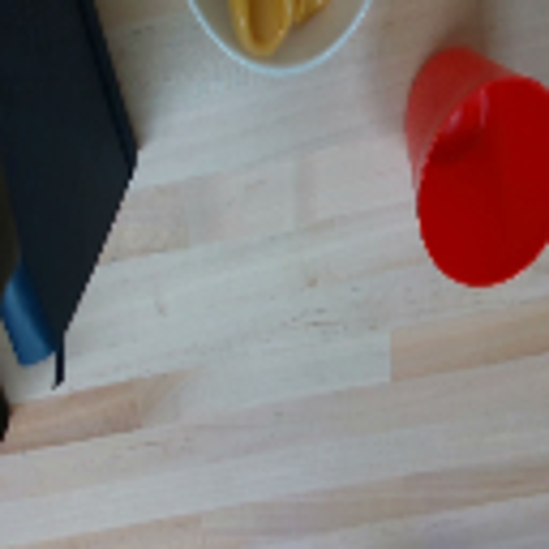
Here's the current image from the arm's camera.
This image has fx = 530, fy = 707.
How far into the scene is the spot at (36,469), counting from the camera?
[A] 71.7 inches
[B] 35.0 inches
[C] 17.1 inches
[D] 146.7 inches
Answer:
C
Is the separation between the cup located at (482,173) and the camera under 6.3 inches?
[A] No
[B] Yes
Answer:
A
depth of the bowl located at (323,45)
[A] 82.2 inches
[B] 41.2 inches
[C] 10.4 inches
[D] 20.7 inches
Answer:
C
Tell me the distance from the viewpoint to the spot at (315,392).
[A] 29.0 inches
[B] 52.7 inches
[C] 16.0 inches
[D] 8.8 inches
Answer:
C
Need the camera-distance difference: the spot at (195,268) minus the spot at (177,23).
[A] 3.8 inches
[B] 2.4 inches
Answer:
B
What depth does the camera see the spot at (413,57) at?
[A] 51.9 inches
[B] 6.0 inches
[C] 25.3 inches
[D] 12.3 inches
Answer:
D
